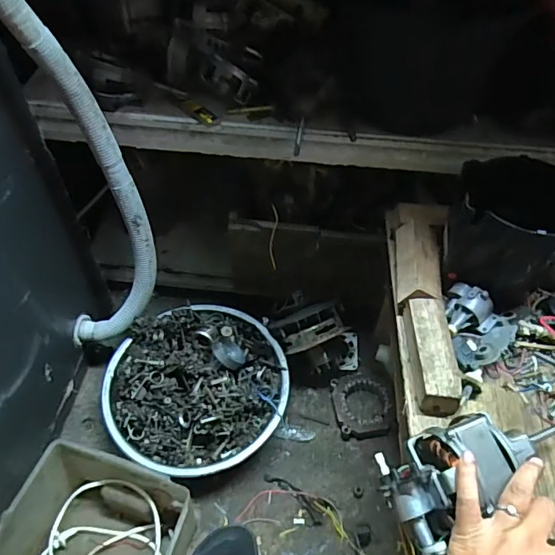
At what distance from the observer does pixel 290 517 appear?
756mm

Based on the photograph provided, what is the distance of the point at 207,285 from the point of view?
0.98 meters

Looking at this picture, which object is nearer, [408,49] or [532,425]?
[532,425]

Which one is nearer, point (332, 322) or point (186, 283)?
point (332, 322)

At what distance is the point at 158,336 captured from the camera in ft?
2.68

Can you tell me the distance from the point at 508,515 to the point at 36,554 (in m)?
0.64

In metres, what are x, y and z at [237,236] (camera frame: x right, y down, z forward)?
(-0.069, -0.071, 0.842)

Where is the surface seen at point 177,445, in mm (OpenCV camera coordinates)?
(-154, 257, 745)

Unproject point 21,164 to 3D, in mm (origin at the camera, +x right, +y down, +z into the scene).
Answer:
(-332, -147, 628)

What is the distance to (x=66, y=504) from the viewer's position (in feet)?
2.38

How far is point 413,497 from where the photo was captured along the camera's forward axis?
0.40 meters

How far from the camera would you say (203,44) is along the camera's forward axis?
0.64 metres

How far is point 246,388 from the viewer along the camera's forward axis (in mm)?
782

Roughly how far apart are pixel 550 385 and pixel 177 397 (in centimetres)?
51.9

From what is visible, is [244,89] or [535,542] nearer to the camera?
[535,542]

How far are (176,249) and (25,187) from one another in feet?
1.25

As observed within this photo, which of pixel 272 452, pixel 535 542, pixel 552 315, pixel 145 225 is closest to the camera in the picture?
pixel 535 542

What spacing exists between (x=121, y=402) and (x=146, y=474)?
0.524 ft

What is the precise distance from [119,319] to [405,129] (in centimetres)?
56.1

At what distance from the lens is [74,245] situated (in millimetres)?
798

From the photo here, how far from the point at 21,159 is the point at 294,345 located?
1.613 ft

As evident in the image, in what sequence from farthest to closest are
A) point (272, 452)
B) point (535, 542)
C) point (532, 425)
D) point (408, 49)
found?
1. point (272, 452)
2. point (408, 49)
3. point (532, 425)
4. point (535, 542)

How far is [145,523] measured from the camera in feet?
2.43
